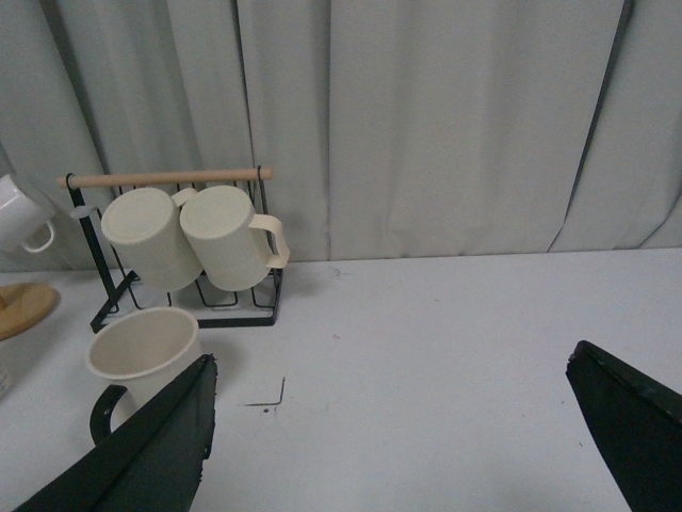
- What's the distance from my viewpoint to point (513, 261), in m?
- The depth is 0.644 meters.
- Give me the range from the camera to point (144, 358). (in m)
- The camera is 0.415 meters from point (144, 358).
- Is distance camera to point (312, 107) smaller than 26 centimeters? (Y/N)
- N
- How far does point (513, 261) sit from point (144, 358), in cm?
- Approximately 51.8 centimeters.
